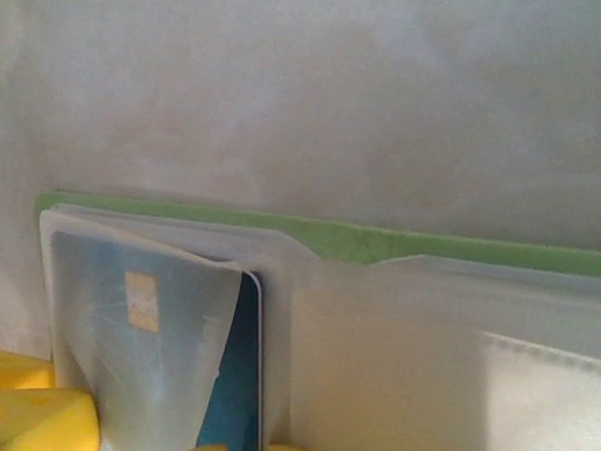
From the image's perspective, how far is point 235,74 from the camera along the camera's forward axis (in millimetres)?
85

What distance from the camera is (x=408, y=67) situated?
0.230 feet

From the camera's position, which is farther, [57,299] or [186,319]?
[57,299]

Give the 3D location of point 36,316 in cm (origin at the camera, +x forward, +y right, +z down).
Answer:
(13.1, -6.8, 2.4)

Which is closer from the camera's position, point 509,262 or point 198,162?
point 509,262

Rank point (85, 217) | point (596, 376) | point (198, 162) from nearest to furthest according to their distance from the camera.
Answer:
point (596, 376) → point (198, 162) → point (85, 217)

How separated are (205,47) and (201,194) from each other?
0.078ft

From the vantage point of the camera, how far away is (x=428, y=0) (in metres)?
0.068

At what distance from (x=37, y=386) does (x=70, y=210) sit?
0.138ft

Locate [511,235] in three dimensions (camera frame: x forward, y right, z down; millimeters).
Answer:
(67, 25, 1)

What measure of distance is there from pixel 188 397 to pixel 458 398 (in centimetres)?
5.2

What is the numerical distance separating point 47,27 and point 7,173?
0.039m

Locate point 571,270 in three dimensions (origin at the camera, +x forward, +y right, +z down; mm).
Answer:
(64, 31, 5)

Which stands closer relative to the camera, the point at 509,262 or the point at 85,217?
the point at 509,262

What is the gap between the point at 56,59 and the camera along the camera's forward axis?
0.108 m

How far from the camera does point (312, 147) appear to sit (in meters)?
0.079

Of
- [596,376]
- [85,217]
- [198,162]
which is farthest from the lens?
[85,217]

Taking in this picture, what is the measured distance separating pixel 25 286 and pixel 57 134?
0.147 feet

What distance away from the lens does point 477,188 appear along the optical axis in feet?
0.223

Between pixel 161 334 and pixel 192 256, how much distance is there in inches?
0.75

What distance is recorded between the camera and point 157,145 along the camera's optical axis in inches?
3.79

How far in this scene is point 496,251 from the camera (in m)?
0.068

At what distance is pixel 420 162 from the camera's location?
0.071 m
